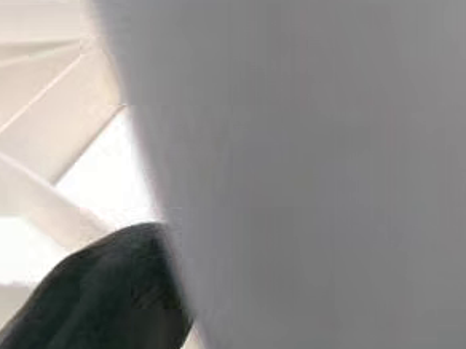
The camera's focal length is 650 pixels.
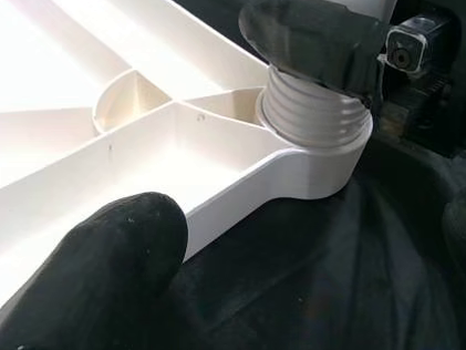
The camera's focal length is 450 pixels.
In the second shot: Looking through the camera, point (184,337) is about 15.7 centimetres away.
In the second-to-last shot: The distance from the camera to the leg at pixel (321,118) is 5.6 centimetres.
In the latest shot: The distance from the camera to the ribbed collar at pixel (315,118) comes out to 17.9 centimetres.
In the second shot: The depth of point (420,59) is 11.5 centimetres.
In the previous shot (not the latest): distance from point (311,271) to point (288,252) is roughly 0.3 centimetres
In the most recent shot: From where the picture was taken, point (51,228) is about 16.7 centimetres away.
